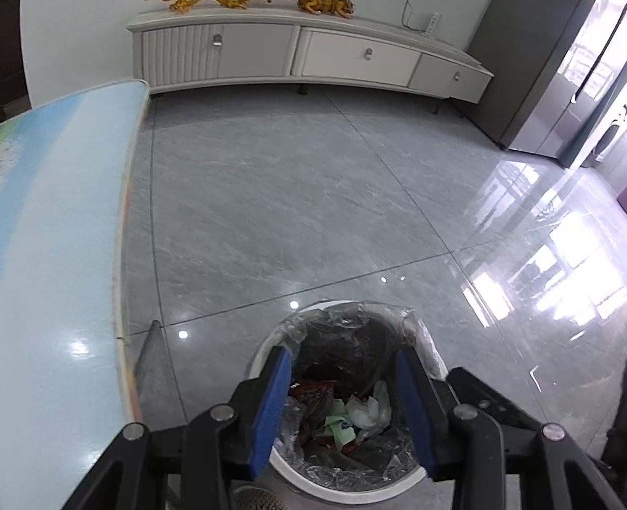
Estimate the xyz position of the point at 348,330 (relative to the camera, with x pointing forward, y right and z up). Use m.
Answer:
(0.354, 0.041, -0.089)

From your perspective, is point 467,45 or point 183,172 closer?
point 183,172

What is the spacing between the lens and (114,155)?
0.642ft

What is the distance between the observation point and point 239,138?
1.018 meters

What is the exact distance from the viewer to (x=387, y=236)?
0.865m

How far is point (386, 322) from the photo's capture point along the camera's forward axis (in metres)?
0.356

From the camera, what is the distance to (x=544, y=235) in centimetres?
110.9

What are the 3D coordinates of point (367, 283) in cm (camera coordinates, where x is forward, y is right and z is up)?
(75.1, 13.2, -6.9)

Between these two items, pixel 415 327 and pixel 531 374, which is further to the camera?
pixel 531 374

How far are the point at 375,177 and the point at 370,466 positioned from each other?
91.4 cm

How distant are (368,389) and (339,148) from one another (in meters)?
0.894

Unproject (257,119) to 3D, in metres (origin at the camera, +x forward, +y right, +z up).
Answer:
(1.115, -0.226, 0.530)

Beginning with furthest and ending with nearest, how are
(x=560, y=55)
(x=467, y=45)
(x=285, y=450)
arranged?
(x=467, y=45), (x=560, y=55), (x=285, y=450)

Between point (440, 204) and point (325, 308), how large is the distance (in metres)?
0.837

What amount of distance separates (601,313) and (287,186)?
1.430m

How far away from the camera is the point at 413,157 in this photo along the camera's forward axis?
3.870ft

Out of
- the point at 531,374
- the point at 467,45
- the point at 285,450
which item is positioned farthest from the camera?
the point at 467,45

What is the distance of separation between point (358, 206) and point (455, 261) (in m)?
0.341

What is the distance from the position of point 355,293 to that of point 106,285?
2.074ft

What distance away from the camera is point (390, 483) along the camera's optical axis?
26.1cm

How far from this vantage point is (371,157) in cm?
110.5

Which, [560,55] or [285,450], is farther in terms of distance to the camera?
[560,55]

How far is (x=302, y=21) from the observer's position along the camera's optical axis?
927 mm
